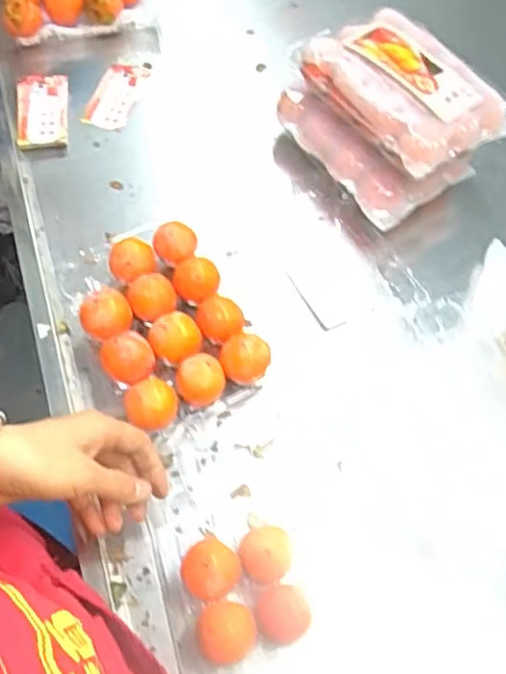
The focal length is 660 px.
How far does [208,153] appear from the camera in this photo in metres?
0.736

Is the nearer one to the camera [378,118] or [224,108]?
[378,118]

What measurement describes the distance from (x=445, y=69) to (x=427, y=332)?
10.42 inches

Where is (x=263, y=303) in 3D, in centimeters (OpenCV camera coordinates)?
(1.0, -3.3, 65.2)

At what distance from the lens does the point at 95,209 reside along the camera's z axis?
68.8cm

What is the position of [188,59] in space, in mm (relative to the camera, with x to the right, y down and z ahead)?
(-79, -337, 809)

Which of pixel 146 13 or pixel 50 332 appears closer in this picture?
pixel 50 332

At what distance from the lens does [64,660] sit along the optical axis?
0.256 m

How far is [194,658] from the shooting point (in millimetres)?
498

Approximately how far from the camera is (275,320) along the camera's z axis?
643mm

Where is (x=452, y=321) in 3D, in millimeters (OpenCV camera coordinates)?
(182, -14, 609)

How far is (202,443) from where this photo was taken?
0.576m

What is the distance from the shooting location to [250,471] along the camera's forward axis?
0.567 meters

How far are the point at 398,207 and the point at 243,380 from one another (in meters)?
0.242

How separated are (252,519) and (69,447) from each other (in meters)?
0.192

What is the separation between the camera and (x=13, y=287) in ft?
4.766

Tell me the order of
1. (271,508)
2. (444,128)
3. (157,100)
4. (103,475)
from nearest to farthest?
(103,475), (271,508), (444,128), (157,100)

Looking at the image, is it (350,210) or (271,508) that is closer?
(271,508)

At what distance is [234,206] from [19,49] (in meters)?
0.338

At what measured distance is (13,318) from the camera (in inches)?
58.79

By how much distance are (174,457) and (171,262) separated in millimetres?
181

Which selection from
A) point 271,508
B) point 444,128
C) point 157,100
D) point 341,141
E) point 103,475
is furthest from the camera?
point 157,100

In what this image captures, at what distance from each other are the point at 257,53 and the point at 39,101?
0.275 meters
